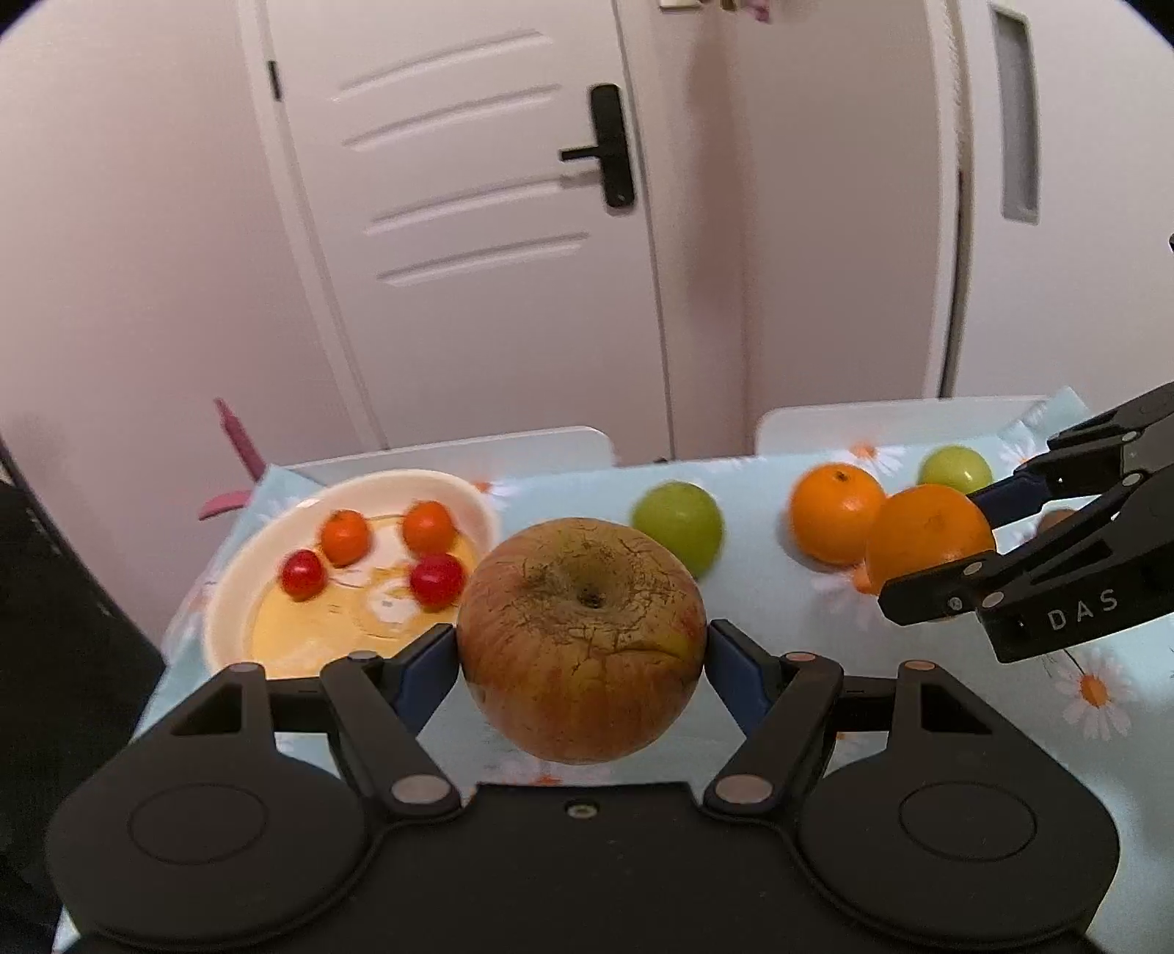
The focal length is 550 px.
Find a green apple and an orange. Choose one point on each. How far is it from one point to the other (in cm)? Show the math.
Green apple: pixel (679, 514), depth ≈ 28.4 cm
Orange: pixel (837, 501), depth ≈ 27.2 cm
Difference across the image ≈ 8.7 cm
Depth difference = 28.4 - 27.2 = 1.2 cm
Straight-line distance = √(difference across the image² + depth difference²) = √(8.7² + 1.2²) = 8.8 cm
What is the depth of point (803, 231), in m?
0.658
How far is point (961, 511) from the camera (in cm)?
17.5
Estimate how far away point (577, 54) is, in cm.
81.8
